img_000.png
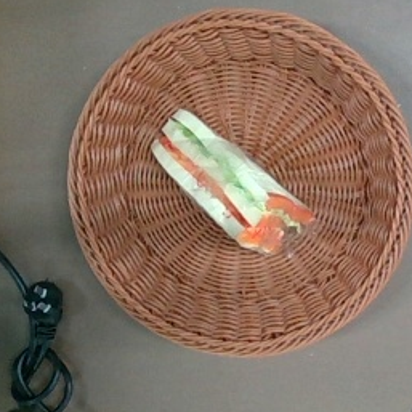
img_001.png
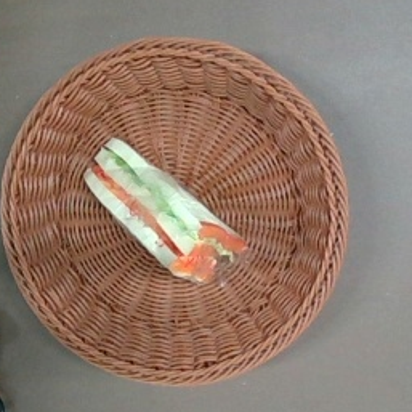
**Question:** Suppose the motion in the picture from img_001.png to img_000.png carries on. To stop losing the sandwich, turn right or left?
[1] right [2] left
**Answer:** [1] right

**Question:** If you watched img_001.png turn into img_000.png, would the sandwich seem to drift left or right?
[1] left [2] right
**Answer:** [2] right

